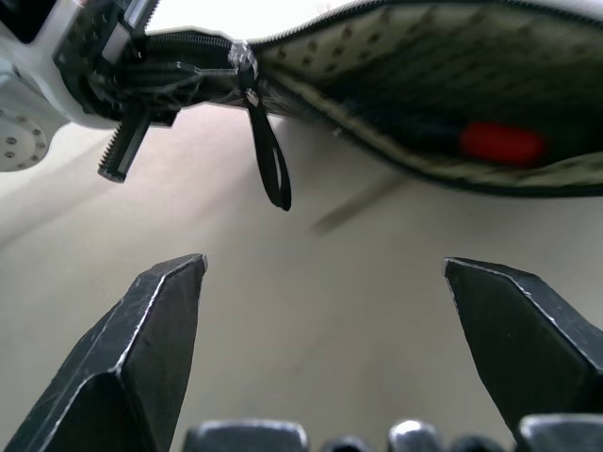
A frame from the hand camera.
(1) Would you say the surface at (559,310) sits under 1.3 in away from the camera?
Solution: No.
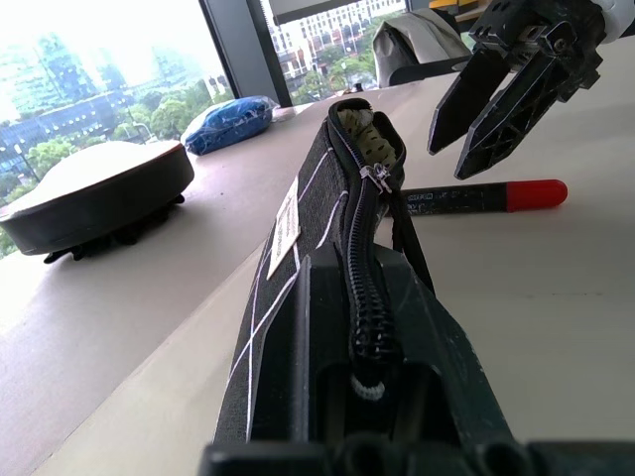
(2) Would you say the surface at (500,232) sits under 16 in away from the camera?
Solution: Yes.
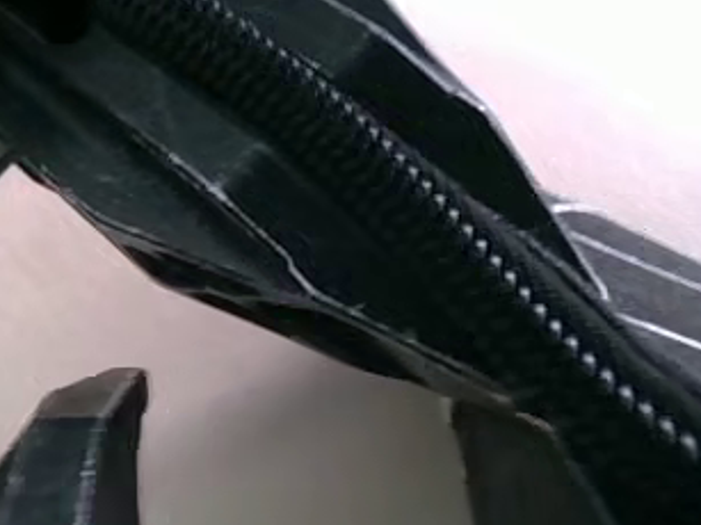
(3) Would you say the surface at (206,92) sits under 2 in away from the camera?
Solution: No.
